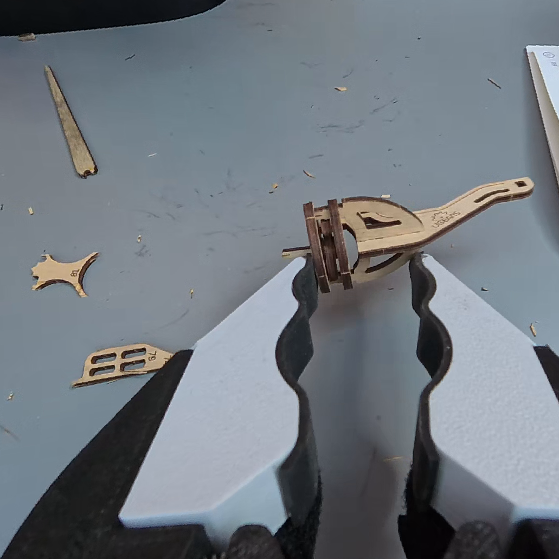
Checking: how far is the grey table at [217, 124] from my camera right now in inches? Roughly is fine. roughly 10 inches
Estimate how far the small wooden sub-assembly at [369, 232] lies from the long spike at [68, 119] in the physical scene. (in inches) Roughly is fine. roughly 8 inches
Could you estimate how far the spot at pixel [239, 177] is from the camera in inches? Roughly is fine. roughly 9 inches
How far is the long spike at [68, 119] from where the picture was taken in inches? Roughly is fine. roughly 10 inches
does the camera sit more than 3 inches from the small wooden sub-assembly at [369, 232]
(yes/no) yes
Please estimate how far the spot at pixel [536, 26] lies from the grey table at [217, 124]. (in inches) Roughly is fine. roughly 8 inches
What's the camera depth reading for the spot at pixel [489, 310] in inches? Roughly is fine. roughly 4 inches
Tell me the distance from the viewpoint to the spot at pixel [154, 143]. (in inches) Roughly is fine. roughly 10 inches
